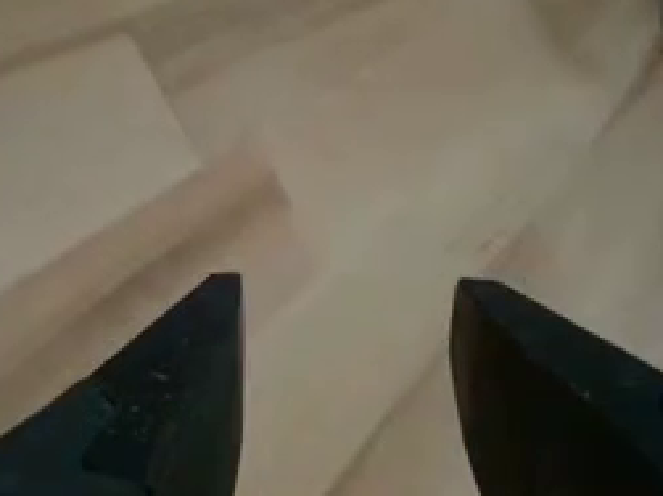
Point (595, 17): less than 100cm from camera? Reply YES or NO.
YES
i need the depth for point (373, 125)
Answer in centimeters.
The camera is 29.9cm from point (373, 125).
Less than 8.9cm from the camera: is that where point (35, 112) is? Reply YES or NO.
NO
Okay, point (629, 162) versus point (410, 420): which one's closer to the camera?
That's point (410, 420).
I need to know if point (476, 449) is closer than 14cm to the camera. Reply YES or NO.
YES
